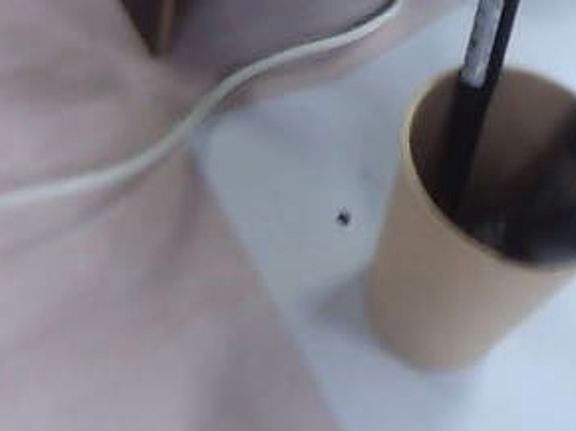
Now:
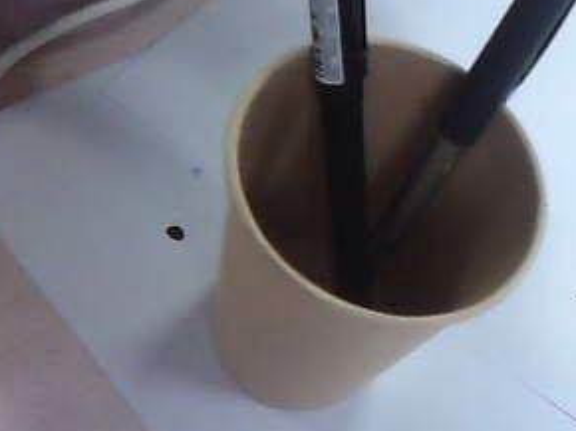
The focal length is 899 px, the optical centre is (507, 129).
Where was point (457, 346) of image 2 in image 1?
[557, 349]
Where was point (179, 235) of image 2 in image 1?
[347, 221]
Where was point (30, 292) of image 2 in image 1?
[233, 249]
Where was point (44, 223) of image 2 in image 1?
[248, 200]
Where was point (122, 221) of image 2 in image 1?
[304, 207]
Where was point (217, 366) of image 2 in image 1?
[363, 328]
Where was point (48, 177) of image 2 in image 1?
[255, 168]
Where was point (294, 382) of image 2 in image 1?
[423, 337]
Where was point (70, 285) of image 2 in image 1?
[262, 248]
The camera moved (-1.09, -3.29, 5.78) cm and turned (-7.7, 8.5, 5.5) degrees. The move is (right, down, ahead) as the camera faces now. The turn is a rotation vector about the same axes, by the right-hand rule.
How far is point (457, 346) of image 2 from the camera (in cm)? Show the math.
Same point in image 1: (557, 349)
Lens distortion: small
With the camera's turn undone = (557, 349) rotated by (7.7, -8.5, -5.5) degrees = (438, 225)
Parallax in y = 225 − 346 = -121 px
Pixels from centre = 225 − 129 = 96 px
Depth = (focal length × move down − pixels from centre × move ahead) / parallax = (899 × (-3.29) − 96 × 5.78) / (-121) = (-2957.71 − 554.88) / (-121) = -3512.59 / (-121) = 29.0 cm
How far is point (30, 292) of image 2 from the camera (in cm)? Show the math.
Same point in image 1: (233, 249)
Lens distortion: small
With the camera's turn undone = (233, 249) rotated by (7.7, -8.5, -5.5) degrees = (91, 164)
Parallax in y = 164 − 292 = -128 px
Pixels from centre = 164 − 129 = 35 px
Depth = (focal length × move down − pixels from centre × move ahead) / parallax = (899 × (-3.29) − 35 × 5.78) / (-128) = (-2957.71 − 202.3) / (-128) = -3160.01 / (-128) = 24.7 cm
